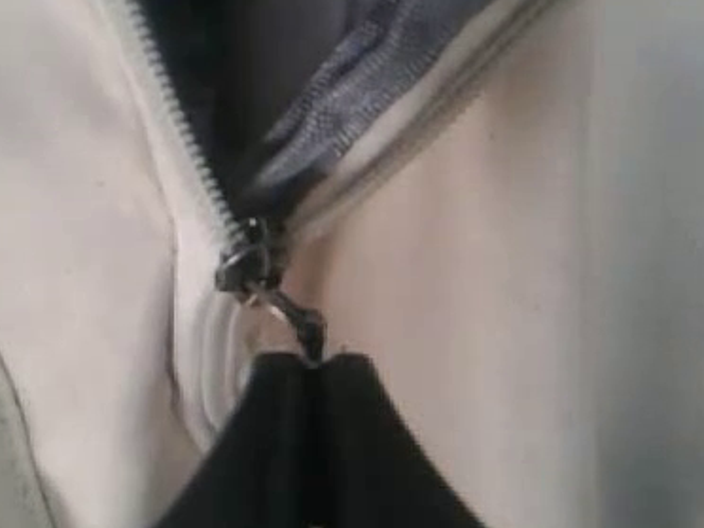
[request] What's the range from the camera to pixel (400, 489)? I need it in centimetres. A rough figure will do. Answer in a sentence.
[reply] Pixel (400, 489) appears at a camera distance of 9cm.
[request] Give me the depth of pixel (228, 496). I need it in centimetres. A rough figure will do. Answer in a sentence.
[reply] The z-distance from the camera to pixel (228, 496) is 9cm.
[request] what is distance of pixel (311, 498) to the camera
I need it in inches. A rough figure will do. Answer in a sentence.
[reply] The z-distance from the camera to pixel (311, 498) is 4in.
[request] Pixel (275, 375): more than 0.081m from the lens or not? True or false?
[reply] True.
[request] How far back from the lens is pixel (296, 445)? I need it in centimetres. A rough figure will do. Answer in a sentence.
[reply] Pixel (296, 445) is at a depth of 10cm.
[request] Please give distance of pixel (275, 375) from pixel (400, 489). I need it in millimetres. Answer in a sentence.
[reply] From pixel (275, 375) to pixel (400, 489) it is 27mm.
